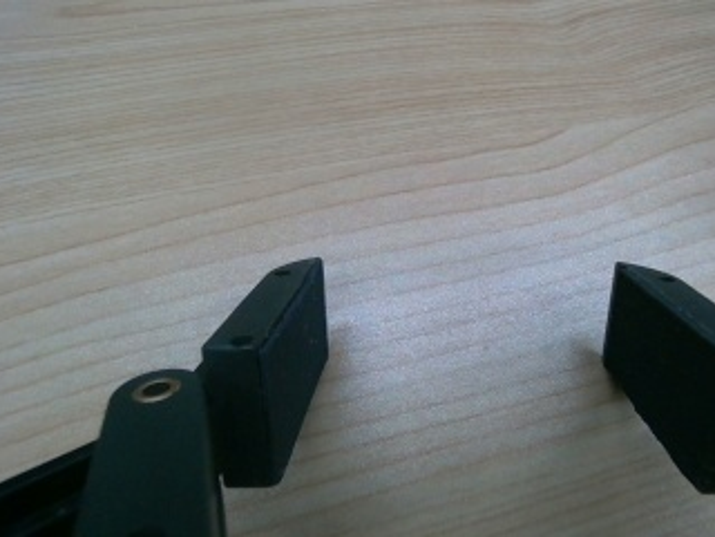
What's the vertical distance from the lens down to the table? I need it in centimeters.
The camera is at 10.5cm.
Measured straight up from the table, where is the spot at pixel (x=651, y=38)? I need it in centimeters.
Its height is 0.0cm.
